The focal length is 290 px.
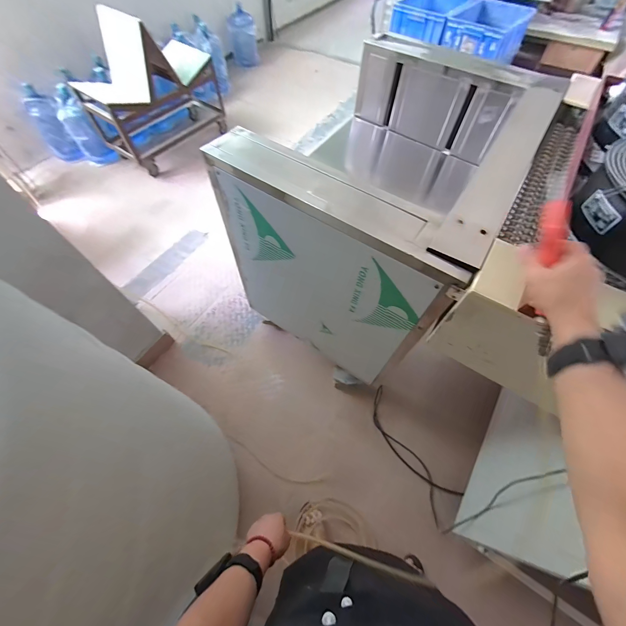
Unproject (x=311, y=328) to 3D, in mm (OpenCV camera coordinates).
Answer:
(-7, 66, 1265)

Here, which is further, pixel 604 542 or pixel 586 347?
pixel 586 347

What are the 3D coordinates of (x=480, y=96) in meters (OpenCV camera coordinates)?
(0.583, -0.755, 1.007)

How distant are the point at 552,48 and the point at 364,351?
7.575ft

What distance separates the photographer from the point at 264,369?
1616 millimetres

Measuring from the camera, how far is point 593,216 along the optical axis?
545mm

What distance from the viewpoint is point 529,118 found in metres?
0.805

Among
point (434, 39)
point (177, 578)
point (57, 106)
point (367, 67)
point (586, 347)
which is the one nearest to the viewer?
point (586, 347)

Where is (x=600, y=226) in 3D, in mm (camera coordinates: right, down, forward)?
(529, -159, 533)

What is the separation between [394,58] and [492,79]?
0.356 meters

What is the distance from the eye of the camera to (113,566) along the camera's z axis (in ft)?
1.553

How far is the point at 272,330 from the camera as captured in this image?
5.333 feet

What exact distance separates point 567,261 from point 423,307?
12.73 inches

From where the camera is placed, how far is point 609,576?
8.79 inches

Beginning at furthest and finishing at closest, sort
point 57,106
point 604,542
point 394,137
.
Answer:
1. point 57,106
2. point 394,137
3. point 604,542

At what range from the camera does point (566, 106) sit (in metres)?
0.910

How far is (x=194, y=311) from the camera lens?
1.704 meters

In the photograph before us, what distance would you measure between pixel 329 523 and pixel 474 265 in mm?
1082

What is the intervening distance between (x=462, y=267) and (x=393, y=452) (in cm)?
104.4

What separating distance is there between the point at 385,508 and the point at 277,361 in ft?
2.786

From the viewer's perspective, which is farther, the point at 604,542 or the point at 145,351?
the point at 145,351

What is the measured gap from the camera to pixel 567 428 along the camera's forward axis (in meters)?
0.303
